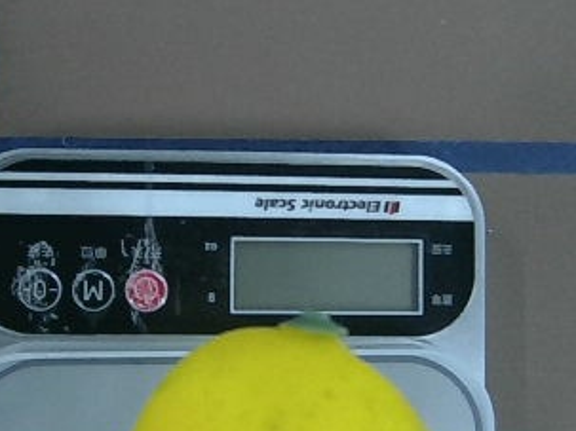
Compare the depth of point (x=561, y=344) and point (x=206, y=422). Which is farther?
Probably point (x=561, y=344).
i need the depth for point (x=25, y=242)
I'd say 9.4 in.
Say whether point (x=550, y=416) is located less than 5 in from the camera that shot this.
no
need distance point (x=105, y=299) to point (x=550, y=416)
Close to 5.6 in.
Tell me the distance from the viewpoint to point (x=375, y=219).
Around 9.9 in.
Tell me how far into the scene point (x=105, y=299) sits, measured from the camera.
9.4 in, roughly.
